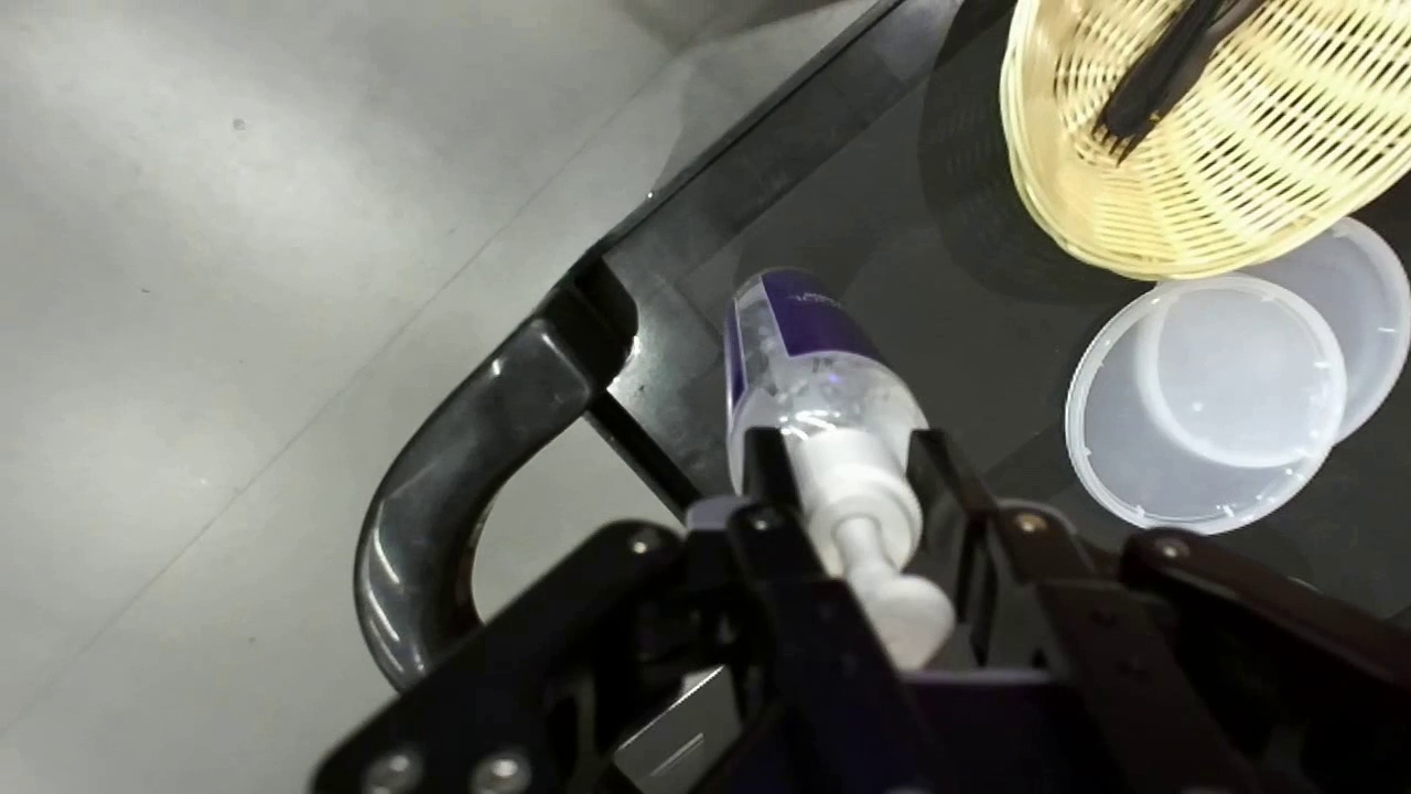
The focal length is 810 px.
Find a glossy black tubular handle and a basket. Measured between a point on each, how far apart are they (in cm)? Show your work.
Glossy black tubular handle: at (551, 367), depth: about 28.9 cm
Basket: at (1275, 150), depth: about 31.8 cm
Gap across the image: about 29.2 cm
Depth gap = 31.8 - 28.9 = 2.9 cm
Straight-line distance = sqrt(gap across the image^2 + depth gap^2) = sqrt(29.2^2 + 2.9^2) = 29.3 cm
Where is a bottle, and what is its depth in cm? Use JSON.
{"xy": [810, 382], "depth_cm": 18.5}
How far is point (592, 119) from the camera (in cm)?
108.0
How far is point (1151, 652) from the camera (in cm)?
9.1
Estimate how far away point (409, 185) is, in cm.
110.3
